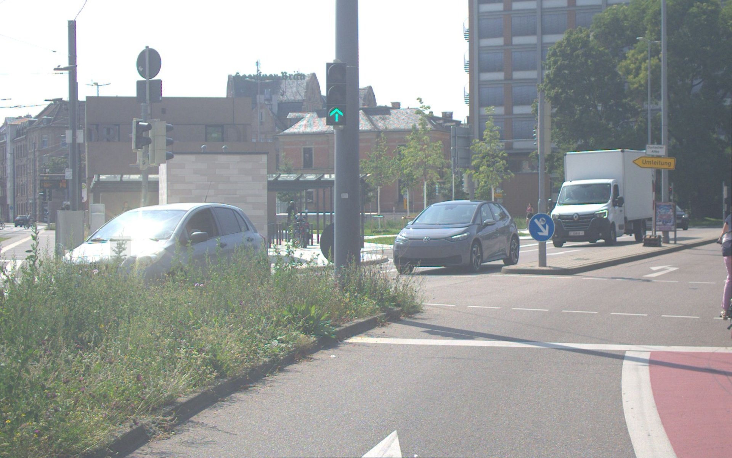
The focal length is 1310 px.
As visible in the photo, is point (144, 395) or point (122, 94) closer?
point (144, 395)

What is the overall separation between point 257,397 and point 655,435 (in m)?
3.07

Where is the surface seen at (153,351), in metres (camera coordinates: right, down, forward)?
(-1.44, 0.87, 8.97)

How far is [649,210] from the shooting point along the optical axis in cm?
4581

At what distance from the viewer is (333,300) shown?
46.3 ft

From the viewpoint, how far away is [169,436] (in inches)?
322

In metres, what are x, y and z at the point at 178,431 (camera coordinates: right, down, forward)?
(-1.16, 1.29, 8.20)

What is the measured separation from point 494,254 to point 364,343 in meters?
14.9

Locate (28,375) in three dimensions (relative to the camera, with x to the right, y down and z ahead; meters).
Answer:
(-1.71, 0.76, 6.65)

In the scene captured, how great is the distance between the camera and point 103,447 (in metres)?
7.06

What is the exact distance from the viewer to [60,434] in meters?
6.76

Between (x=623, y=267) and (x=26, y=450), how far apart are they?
23390 mm

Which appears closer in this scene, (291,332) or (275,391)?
(275,391)

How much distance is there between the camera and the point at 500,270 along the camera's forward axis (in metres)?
27.6

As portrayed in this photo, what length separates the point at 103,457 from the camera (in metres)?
7.19

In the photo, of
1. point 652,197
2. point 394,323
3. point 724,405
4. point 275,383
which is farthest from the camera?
point 652,197

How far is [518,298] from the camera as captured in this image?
19.9 metres

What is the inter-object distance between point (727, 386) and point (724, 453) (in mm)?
3045

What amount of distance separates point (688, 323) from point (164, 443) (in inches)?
390

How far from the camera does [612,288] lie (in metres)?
22.6

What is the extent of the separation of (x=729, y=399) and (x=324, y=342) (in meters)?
4.05

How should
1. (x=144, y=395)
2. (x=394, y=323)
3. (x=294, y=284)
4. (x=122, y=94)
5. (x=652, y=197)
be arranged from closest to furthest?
(x=144, y=395) < (x=294, y=284) < (x=394, y=323) < (x=652, y=197) < (x=122, y=94)

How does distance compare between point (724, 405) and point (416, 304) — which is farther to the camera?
point (416, 304)
